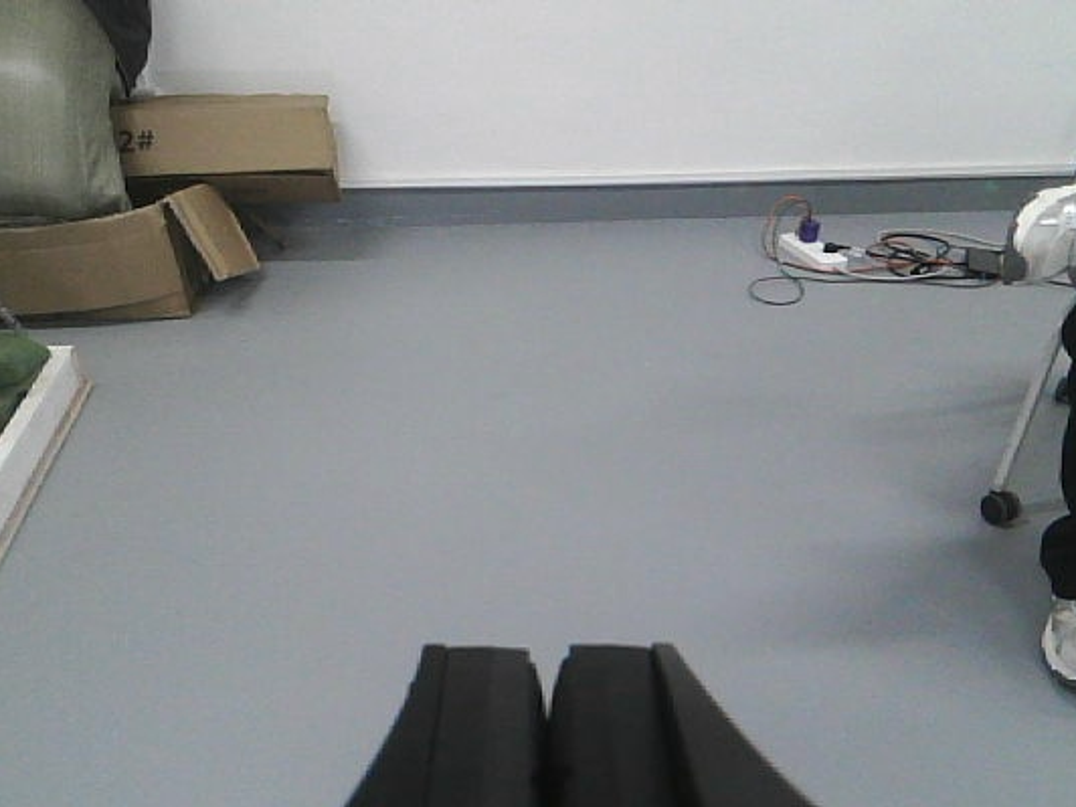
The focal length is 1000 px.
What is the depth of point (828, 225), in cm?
286.4
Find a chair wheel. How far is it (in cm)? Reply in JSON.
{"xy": [1000, 506], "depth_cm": 167.0}
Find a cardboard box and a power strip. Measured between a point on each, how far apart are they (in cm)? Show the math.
Cardboard box: at (261, 146), depth ≈ 237.5 cm
Power strip: at (797, 253), depth ≈ 263.4 cm
Gap across the image ≈ 134.0 cm
Depth gap = 263.4 - 237.5 = 25.9 cm
Total distance = √(gap across the image² + depth gap²) = √(134.0² + 25.9²) = 136.5 cm
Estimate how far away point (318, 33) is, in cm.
252.1
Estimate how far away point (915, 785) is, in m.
1.238
